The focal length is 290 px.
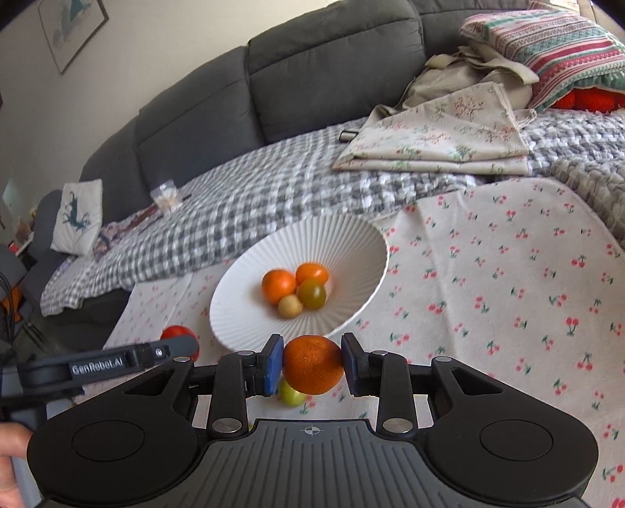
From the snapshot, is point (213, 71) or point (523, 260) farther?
point (213, 71)

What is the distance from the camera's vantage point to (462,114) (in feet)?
1.356

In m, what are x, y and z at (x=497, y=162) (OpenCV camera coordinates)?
(0.252, -0.148, 0.323)

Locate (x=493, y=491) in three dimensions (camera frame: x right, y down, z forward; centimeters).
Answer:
(3.1, 3.9, 3.2)

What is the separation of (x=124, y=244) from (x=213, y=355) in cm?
63.2

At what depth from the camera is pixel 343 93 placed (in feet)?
2.343

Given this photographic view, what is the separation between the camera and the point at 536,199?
0.266 meters

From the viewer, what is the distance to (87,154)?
1.218 metres

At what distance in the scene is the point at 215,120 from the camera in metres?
0.876

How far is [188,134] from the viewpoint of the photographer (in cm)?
92.0

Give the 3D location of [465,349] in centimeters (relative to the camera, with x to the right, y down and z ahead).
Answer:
(12.4, 6.5, 21.1)

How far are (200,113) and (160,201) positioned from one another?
1.432 feet

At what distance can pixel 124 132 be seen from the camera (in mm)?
1047

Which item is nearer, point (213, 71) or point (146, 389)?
point (146, 389)

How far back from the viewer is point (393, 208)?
0.379 m

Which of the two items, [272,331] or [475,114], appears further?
[475,114]

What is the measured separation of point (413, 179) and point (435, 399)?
0.362 m

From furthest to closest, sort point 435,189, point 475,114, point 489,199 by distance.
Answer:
point 475,114 → point 435,189 → point 489,199

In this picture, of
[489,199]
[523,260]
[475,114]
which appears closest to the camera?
[523,260]

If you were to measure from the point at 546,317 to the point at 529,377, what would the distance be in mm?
58

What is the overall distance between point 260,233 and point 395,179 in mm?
223

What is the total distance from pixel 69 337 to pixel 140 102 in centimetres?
117.1

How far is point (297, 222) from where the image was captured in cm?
43.3
